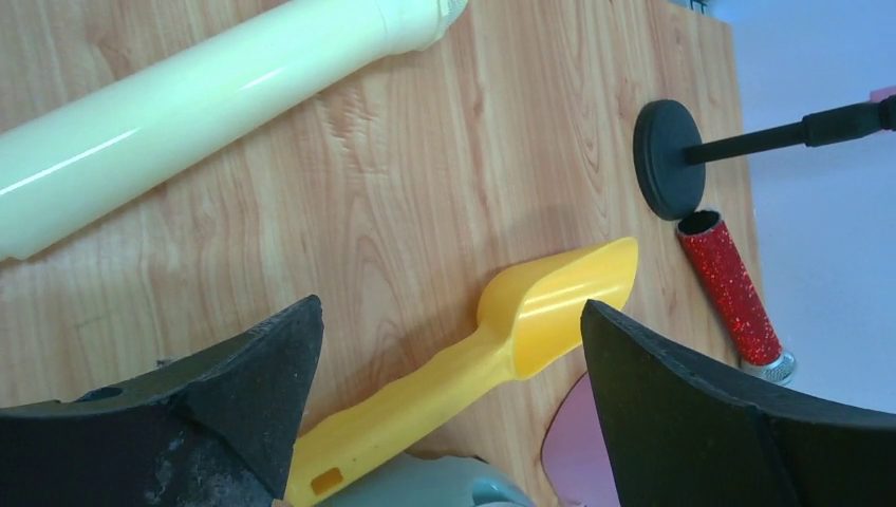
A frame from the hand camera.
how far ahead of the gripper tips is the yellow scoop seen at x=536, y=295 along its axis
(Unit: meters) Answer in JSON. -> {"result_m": 0.05}
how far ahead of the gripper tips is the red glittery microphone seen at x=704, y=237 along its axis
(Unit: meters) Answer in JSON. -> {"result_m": 0.19}
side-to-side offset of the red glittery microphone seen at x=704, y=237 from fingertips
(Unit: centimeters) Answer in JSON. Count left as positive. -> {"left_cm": -22}
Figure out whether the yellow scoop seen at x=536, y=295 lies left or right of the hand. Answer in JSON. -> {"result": "right"}
